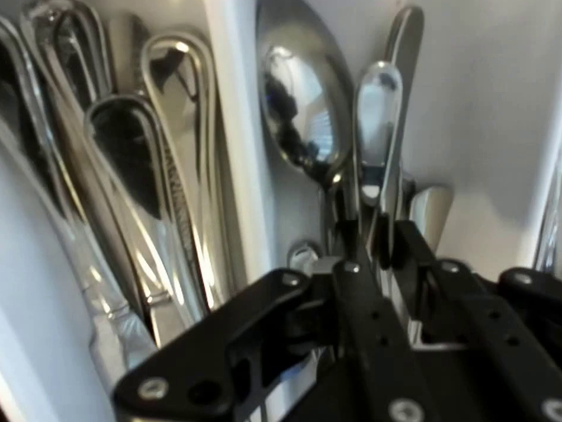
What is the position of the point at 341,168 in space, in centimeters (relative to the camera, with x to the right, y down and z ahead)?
(2.2, -1.5, 15.5)

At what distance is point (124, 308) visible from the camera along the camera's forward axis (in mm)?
180

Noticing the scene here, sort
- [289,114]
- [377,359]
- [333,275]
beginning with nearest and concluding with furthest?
[377,359]
[333,275]
[289,114]

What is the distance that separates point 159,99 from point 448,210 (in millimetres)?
118

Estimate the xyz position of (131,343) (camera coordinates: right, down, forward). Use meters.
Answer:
(-0.063, 0.056, 0.186)

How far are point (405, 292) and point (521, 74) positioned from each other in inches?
3.35

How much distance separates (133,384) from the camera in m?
0.085

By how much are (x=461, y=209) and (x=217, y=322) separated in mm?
114

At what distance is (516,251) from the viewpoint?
0.547 ft

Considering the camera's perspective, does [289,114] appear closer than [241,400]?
No

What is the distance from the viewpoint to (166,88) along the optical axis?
0.144m

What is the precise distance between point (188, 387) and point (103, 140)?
0.321 feet

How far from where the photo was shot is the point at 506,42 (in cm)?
14.3

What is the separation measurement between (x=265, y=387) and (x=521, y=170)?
4.68 inches

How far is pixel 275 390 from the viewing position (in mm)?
187

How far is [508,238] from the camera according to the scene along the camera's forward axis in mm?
167

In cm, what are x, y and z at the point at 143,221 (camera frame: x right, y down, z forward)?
(-5.1, 0.4, 16.4)

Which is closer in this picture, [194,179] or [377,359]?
[377,359]

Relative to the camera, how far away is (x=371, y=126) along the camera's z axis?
0.147 meters

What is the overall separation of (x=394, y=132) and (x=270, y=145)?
0.142ft

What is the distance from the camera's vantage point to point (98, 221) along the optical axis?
0.550 ft

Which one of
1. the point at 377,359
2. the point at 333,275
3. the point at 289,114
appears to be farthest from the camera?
the point at 289,114

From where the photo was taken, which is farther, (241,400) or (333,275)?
(333,275)
